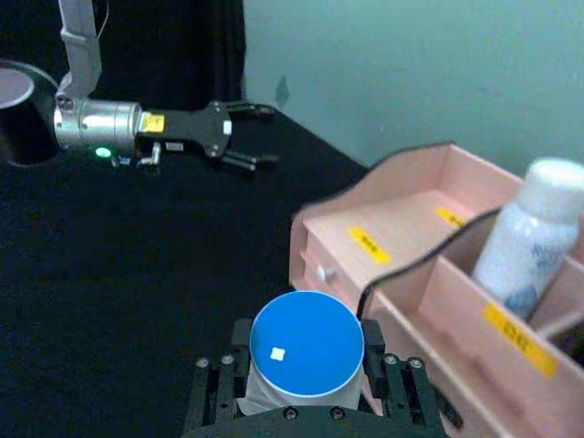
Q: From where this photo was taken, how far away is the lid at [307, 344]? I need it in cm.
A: Around 14.6 centimetres.
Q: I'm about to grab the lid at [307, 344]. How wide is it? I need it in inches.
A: Around 1.8 inches.
